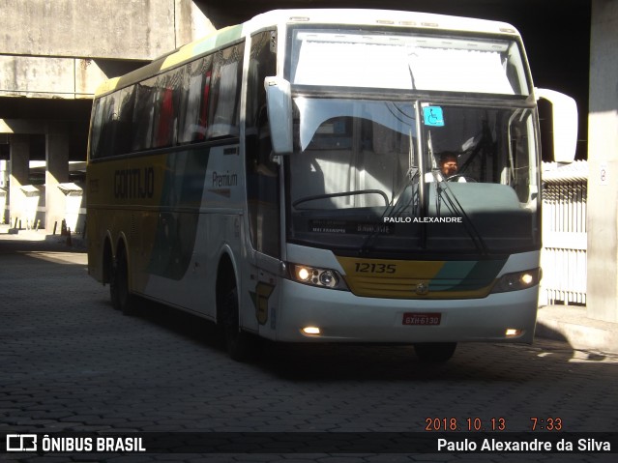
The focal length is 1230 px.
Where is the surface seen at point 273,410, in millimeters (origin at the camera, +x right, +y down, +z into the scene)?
(-268, 1341, 9187)

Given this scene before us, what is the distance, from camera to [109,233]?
18.3 meters

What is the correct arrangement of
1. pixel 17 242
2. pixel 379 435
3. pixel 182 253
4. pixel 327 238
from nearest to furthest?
pixel 379 435
pixel 327 238
pixel 182 253
pixel 17 242

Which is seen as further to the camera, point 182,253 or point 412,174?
point 182,253

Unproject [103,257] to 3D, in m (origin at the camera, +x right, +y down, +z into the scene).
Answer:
(-3.12, 0.40, 18.62)

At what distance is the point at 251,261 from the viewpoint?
37.7ft

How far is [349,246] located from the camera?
411 inches

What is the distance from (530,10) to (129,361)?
38.0ft

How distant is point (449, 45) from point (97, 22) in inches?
581

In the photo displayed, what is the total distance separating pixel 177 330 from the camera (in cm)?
1561

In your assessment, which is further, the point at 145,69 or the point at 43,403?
the point at 145,69

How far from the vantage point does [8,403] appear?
9.36 m

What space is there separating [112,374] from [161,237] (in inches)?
174

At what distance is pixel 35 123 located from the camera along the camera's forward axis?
2174 inches

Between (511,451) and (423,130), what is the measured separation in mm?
3779

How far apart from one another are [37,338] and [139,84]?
430 centimetres

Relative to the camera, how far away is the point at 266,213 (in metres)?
11.0

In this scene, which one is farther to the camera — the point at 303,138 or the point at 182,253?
the point at 182,253

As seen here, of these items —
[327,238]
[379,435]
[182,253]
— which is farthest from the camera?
[182,253]

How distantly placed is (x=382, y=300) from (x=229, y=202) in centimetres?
248

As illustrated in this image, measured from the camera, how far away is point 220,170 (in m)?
12.6

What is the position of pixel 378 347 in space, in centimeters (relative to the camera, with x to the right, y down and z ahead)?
(79, 131, 1385)

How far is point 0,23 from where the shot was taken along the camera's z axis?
24.4 meters
